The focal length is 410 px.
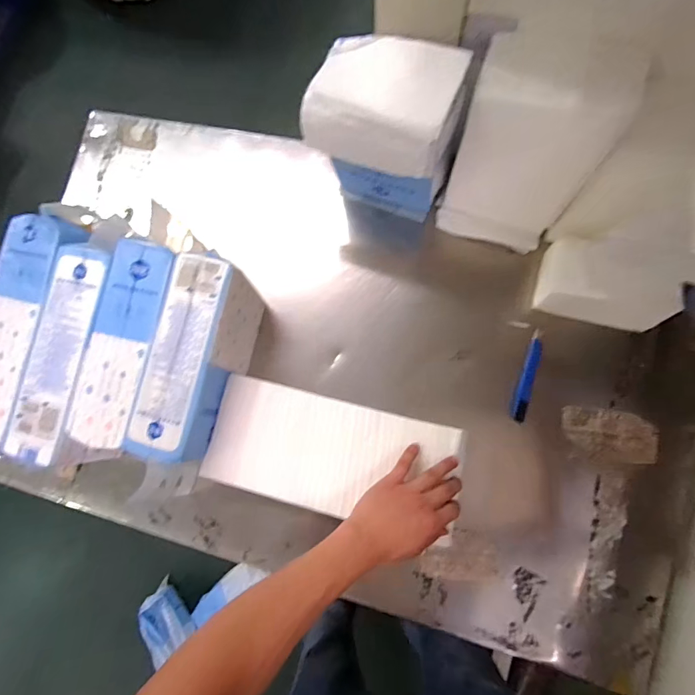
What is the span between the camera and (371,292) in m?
0.69

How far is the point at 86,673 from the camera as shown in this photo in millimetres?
1514

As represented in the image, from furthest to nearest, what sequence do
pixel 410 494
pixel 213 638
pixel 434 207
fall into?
pixel 434 207, pixel 410 494, pixel 213 638

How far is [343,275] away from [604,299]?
1.260ft

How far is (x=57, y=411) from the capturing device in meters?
0.52

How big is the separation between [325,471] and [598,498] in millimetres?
392

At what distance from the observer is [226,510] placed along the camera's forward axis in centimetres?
62.5

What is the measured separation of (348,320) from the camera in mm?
679

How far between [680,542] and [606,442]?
0.17 m

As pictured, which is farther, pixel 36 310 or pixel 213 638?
pixel 36 310

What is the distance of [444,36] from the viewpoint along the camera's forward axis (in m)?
0.50

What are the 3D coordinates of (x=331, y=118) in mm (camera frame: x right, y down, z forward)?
(-22, -252, 480)

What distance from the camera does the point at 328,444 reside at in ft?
1.85

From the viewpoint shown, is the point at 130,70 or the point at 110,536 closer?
the point at 110,536

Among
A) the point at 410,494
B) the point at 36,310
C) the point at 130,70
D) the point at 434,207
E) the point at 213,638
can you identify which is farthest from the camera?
the point at 130,70

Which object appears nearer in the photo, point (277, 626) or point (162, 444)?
point (277, 626)

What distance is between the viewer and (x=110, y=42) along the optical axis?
1.69 metres

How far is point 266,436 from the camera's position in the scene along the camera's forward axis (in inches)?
22.19

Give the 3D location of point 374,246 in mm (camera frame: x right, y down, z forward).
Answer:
(43, -176, 752)

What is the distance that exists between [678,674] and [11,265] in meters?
1.06

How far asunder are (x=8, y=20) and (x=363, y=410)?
208.6 centimetres

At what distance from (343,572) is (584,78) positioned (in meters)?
0.59

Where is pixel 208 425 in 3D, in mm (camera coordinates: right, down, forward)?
(-200, 114, 559)
